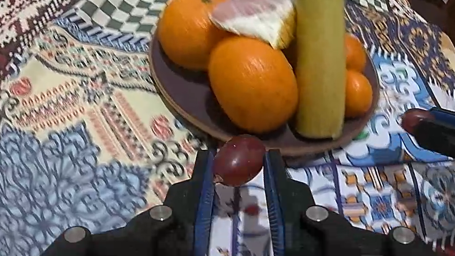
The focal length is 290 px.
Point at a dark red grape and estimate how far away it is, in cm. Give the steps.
Position in the image: (238, 158)
Opposite edges: (232, 186), (245, 135)
Span in the image = √((245 − 232)² + (186 − 135)²) = 53 px
Actual span ≈ 2.3 cm
Depth = focal length × actual span ÷ span in the image = 290 × 2.3 ÷ 53 = 12.6 cm
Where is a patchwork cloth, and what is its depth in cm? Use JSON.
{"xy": [30, 112], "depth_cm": 15.5}
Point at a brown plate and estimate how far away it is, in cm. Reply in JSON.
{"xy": [184, 93], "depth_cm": 19.8}
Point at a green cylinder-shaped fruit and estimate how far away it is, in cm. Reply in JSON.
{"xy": [320, 52], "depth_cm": 17.1}
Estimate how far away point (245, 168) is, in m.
0.12
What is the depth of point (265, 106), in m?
0.16
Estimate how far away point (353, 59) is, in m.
0.22
